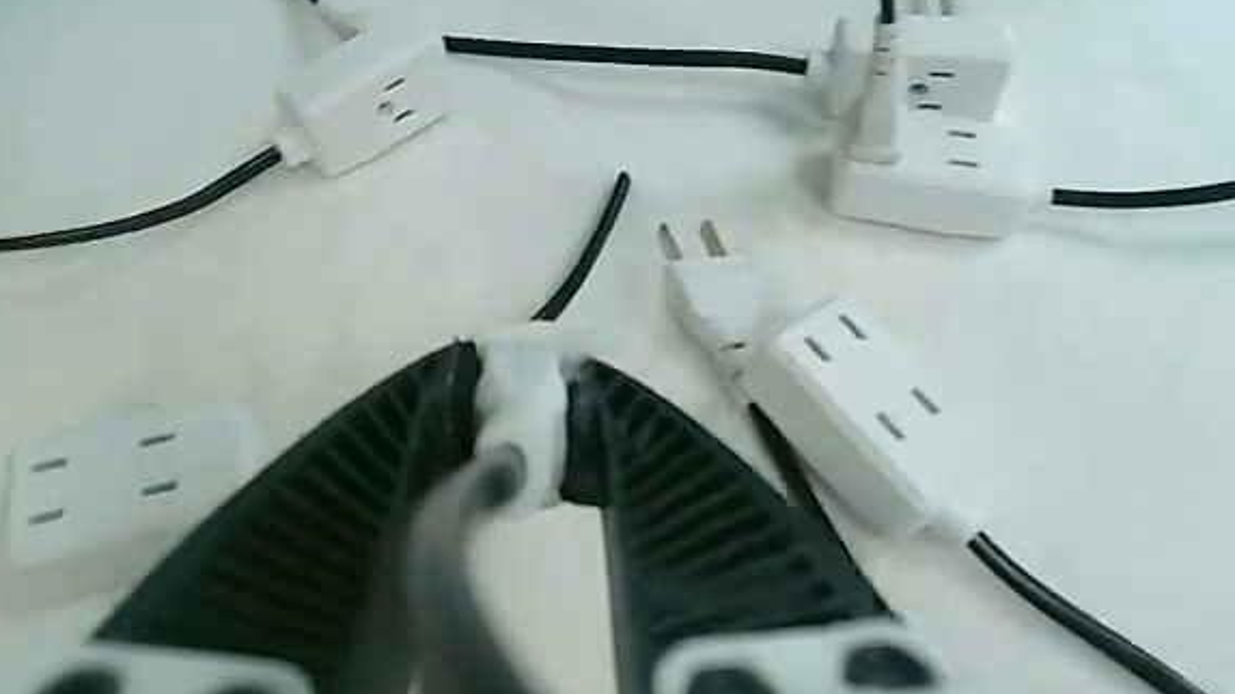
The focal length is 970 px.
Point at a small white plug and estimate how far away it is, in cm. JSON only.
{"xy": [376, 91], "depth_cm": 27.4}
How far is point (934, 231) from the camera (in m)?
0.27
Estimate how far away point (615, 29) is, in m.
0.33
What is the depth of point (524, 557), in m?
0.21
